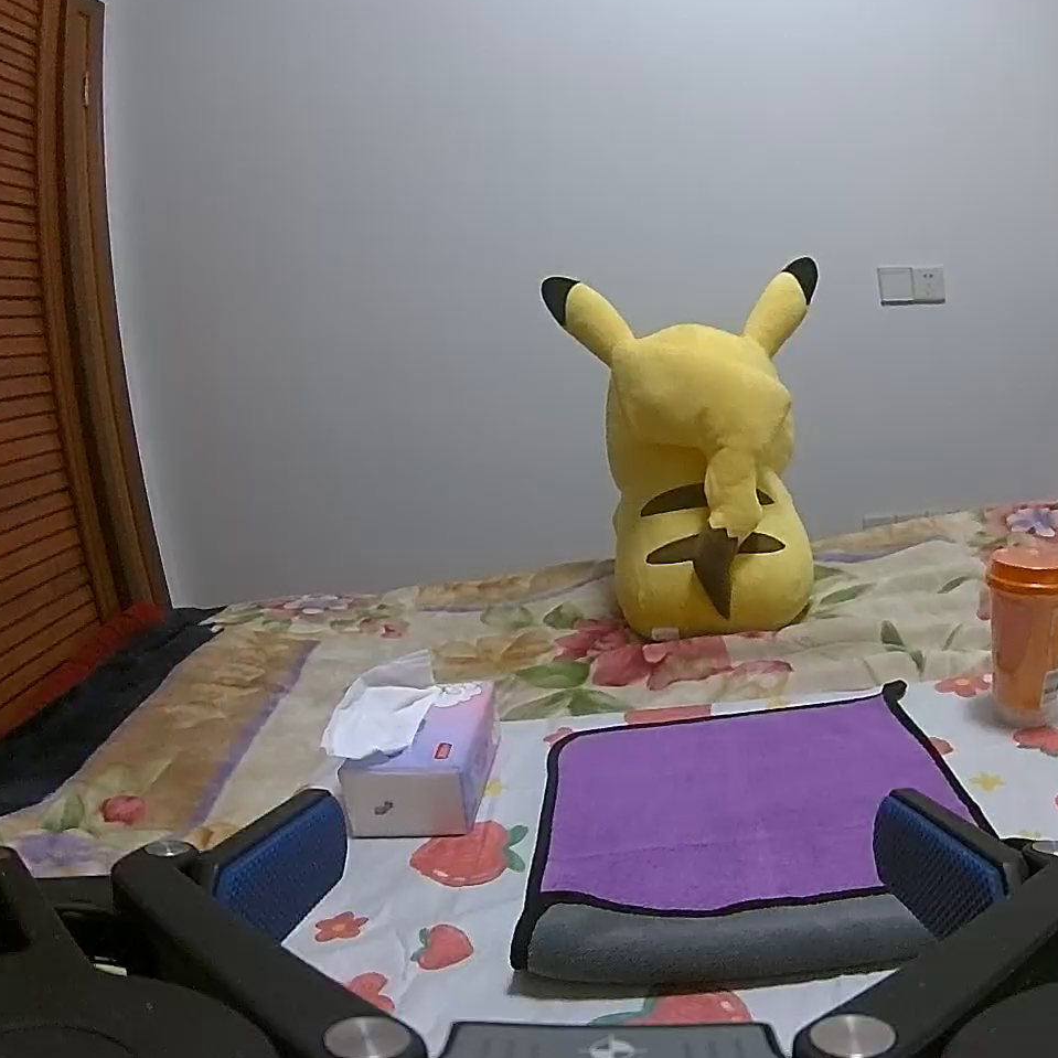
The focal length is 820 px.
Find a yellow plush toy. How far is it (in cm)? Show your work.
Location: (708, 533)
Edge pixels: (683, 325), (706, 633)
Apparent span = √((706 - 683)² + (633 - 325)²) = 309 px
Physical span ≈ 35.5 cm
Distance from the camera = focal length × physical span / apparent span = 820 × 35.5 / 309 = 94.2 cm
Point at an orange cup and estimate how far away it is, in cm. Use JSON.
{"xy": [1034, 587], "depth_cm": 56.6}
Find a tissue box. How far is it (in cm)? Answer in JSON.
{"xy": [427, 787], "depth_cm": 54.5}
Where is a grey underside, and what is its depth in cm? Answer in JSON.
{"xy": [831, 936], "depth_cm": 38.9}
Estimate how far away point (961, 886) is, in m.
0.108
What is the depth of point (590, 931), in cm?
40.1
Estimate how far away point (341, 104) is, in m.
1.612
